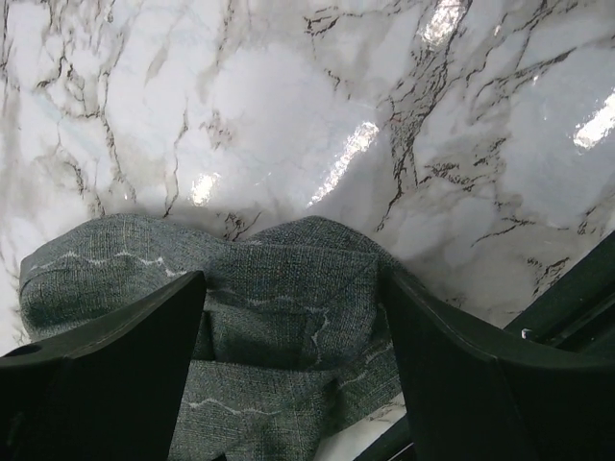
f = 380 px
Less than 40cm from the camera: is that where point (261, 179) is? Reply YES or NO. YES
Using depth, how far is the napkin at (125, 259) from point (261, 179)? Roughly 7.4cm in a straight line.
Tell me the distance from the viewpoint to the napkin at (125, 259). Maybe 17.2cm.
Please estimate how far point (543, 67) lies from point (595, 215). Close to 5.1cm.
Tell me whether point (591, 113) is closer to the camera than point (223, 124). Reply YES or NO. YES
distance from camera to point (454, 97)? Maybe 12.9cm.
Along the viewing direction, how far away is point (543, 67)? The depth is 11.7cm.
